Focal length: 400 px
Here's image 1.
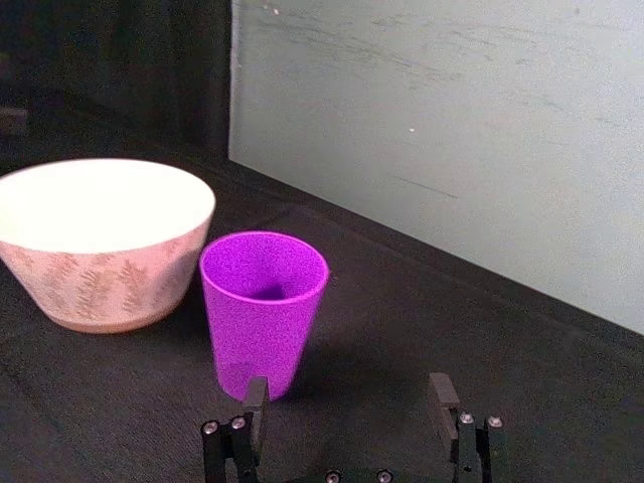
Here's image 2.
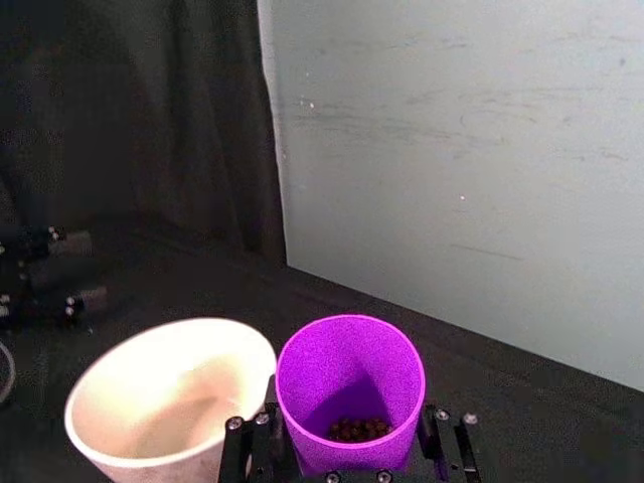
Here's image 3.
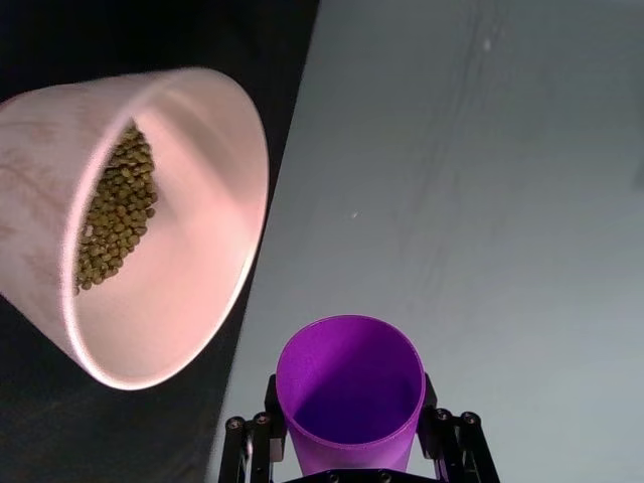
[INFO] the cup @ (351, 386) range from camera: 167 millimeters
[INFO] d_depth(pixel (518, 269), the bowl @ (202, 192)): 425 millimeters
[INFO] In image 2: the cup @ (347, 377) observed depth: 166 millimeters
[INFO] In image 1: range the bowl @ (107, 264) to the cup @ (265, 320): 91 millimeters
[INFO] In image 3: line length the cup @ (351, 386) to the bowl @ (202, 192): 133 millimeters
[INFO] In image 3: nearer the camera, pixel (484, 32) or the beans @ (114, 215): The beans @ (114, 215)
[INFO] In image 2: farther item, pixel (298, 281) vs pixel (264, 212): Pixel (264, 212)
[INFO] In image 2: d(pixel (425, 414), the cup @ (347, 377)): 36 millimeters
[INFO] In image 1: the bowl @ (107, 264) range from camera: 205 millimeters
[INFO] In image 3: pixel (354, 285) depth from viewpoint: 717 millimeters
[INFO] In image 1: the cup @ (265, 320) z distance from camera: 185 millimeters
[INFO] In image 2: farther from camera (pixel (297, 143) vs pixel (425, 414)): Pixel (297, 143)
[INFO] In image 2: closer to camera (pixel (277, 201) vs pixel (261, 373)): Pixel (261, 373)
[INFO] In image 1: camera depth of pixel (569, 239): 614 millimeters
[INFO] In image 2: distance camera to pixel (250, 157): 844 millimeters
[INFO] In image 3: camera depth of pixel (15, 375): 190 millimeters
